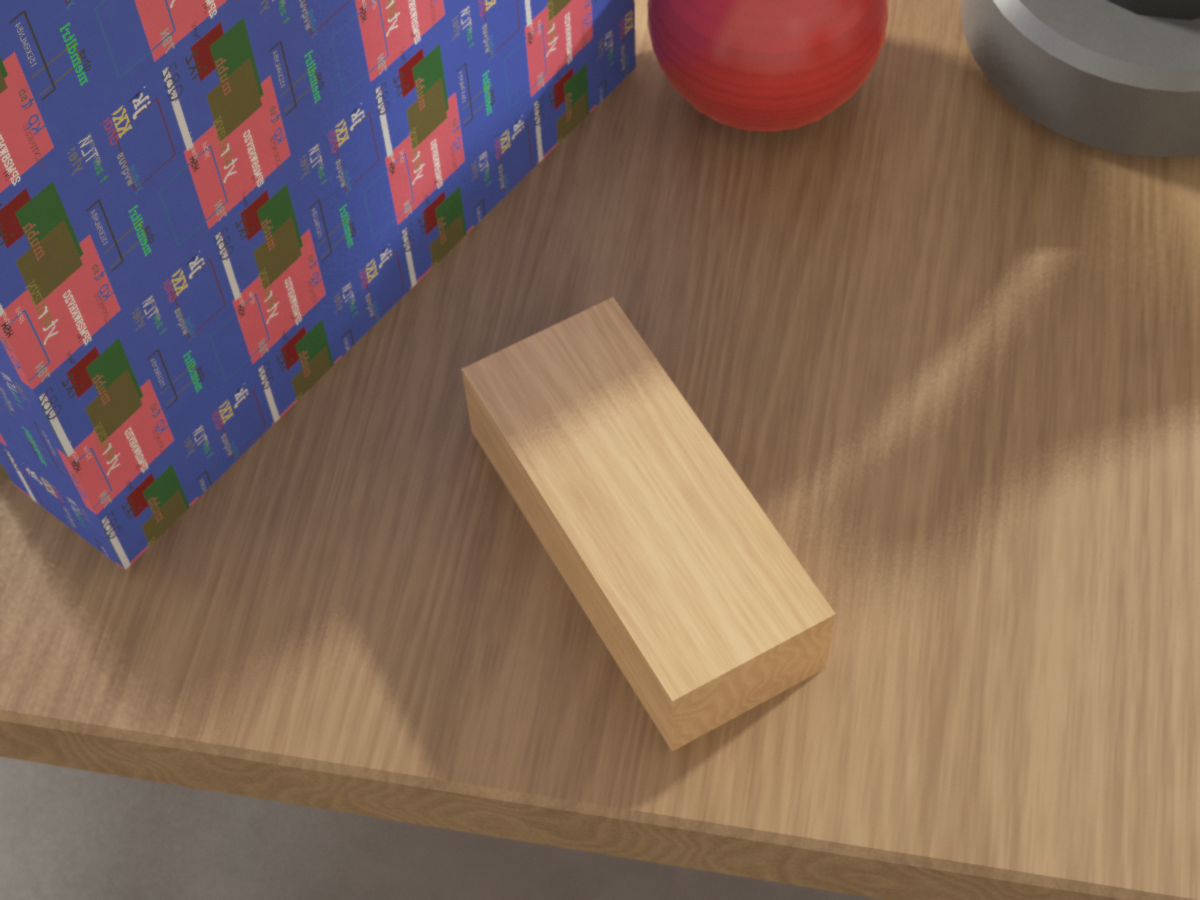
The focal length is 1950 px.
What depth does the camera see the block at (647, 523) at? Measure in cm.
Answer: The depth is 45.9cm.
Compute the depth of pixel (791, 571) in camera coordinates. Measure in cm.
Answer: About 45.1cm from the camera.
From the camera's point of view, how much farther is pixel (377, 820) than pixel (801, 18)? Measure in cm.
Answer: Roughly 75.9cm.
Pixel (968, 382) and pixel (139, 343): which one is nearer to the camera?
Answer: It looks like pixel (139, 343) is nearer.
